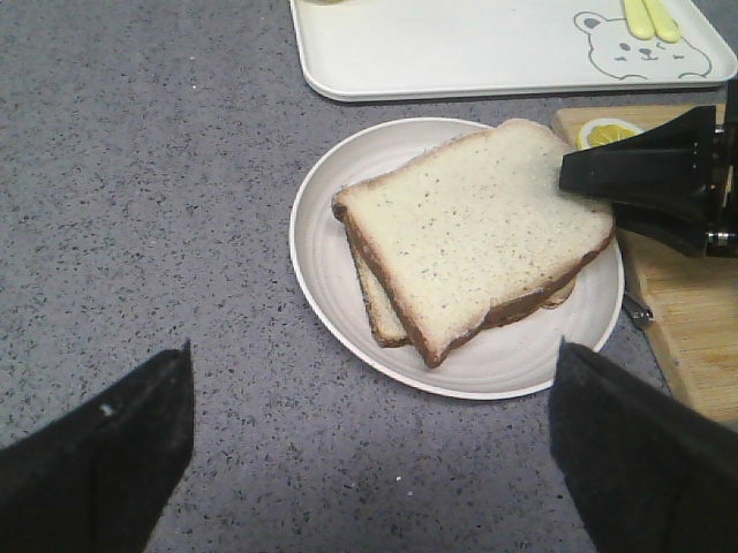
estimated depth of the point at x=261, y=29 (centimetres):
45.7
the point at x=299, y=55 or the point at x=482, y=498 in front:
point at x=482, y=498
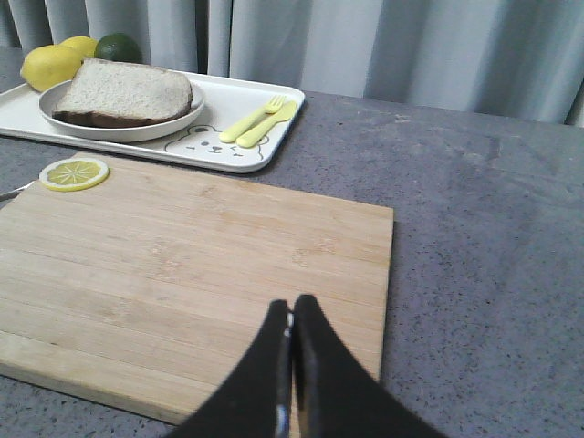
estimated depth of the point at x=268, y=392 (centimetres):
7.2
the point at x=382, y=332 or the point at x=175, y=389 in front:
point at x=175, y=389
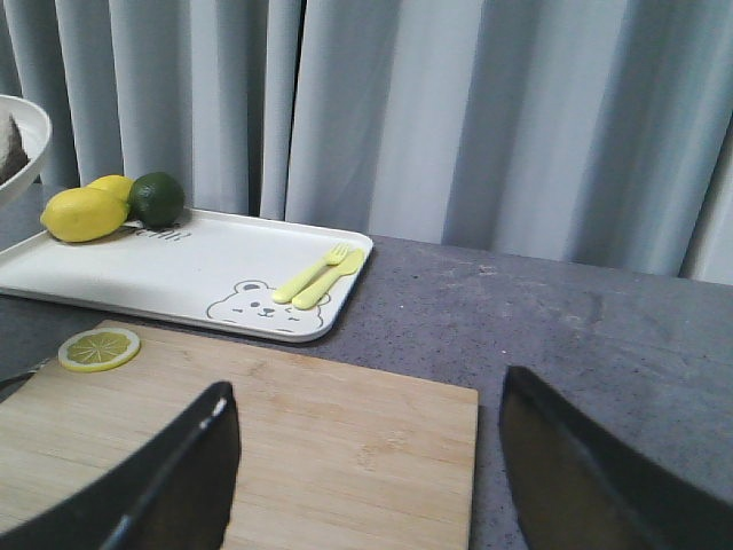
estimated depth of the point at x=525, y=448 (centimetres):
9.9
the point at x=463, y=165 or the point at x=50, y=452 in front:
point at x=50, y=452
